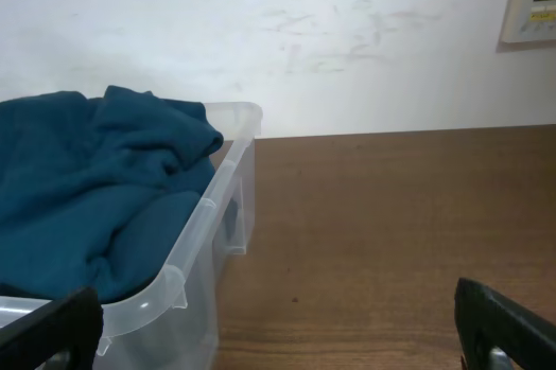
The blue cloth at (80, 177): still ahead of the fingertips after they advance 7 cm in the direction they face?
[A] No
[B] Yes
[B] Yes
The container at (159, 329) is the target. How far do I shift sideways and vertically to align?
[A] left: 5.5 cm, up: 7.6 cm
[B] left: 5.5 cm, down: 7.6 cm
[C] right: 5.5 cm, down: 7.6 cm
[D] right: 5.5 cm, up: 7.6 cm
[B] left: 5.5 cm, down: 7.6 cm
Give the depth of the container relative to the camera.
[A] 4.0 cm
[B] 18.0 cm
[C] 1.9 cm
[D] 8.5 cm
[B] 18.0 cm
